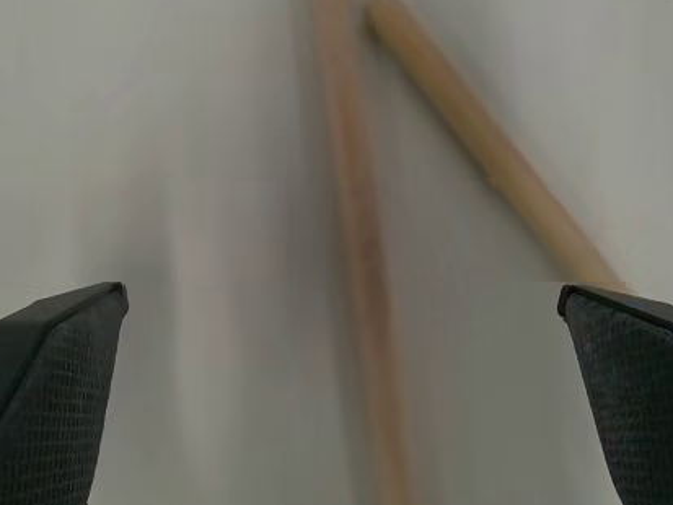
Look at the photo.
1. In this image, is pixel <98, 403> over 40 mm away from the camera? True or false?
true
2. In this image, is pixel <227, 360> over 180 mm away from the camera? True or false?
false
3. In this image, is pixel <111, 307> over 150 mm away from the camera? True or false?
false
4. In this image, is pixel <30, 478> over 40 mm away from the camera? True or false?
true
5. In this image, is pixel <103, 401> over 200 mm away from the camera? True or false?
false
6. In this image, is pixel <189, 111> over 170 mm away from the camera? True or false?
false
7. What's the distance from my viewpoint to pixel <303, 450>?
123 mm
